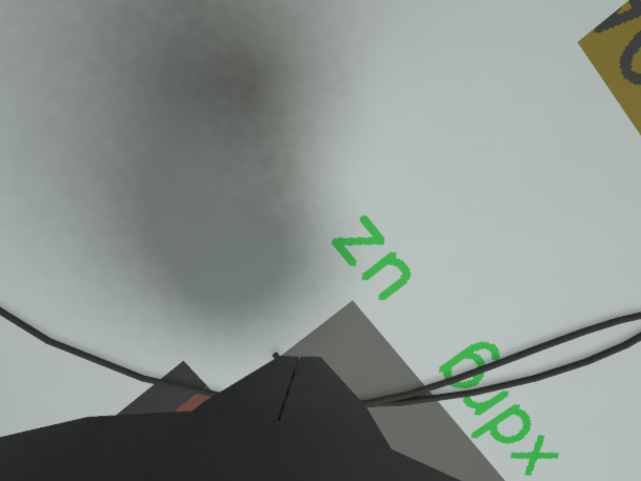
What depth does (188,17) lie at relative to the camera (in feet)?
0.491

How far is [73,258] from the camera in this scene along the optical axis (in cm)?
16.9

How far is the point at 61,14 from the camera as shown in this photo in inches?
5.94

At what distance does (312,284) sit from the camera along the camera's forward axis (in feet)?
0.551

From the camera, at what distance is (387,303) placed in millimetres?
168

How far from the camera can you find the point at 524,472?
181 mm

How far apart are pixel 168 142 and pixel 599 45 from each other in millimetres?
184

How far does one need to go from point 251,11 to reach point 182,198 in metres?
0.084

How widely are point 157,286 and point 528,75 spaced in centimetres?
18.8

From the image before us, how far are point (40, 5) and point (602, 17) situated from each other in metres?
0.231

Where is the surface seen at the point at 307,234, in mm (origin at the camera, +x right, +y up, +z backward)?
(-6, 3, -164)

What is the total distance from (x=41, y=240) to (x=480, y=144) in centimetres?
20.3

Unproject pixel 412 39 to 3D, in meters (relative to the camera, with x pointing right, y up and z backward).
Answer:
(0.038, 0.083, -0.149)

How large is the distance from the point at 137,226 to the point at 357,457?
168 millimetres

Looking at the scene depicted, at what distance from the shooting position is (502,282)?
16.5 cm

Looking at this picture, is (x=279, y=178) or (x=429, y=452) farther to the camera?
(x=429, y=452)

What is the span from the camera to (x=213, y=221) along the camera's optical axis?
0.164 meters

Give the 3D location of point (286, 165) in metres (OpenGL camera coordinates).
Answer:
(-0.015, 0.033, -0.159)

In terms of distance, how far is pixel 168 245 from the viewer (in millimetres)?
167
